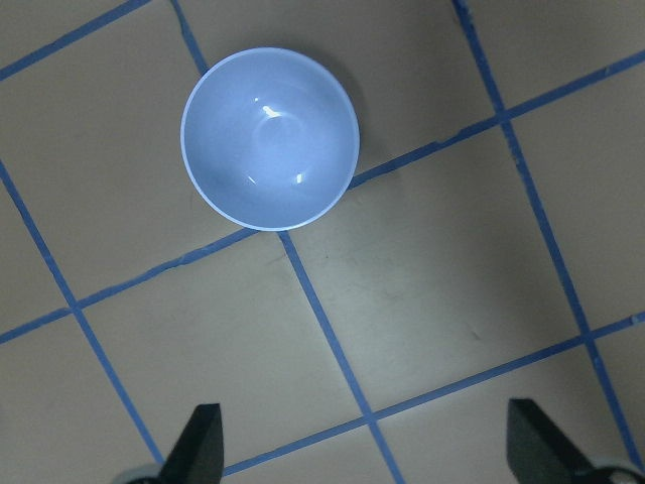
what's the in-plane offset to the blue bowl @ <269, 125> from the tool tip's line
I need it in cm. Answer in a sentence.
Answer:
In the wrist camera view, aligning the jaws with the blue bowl @ <269, 125> takes a move of 6.8cm left and 13.7cm up.
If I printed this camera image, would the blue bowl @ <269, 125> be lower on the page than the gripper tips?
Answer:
No.
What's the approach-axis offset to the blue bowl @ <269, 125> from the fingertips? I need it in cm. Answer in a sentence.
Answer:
The fingertips would draw even with the blue bowl @ <269, 125> after a forward move of 30.4cm.
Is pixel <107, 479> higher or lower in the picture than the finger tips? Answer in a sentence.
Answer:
In the picture, pixel <107, 479> appears lower than the finger tips.
